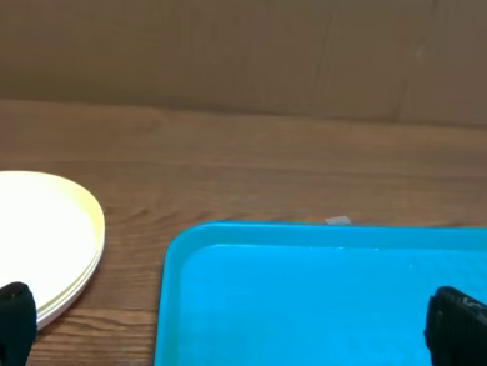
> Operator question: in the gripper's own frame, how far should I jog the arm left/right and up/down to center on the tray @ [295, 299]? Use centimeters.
You'd move 4.9 cm to the right and 16.2 cm down.
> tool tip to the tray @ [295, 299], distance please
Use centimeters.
Around 23.6 cm to the tray @ [295, 299].
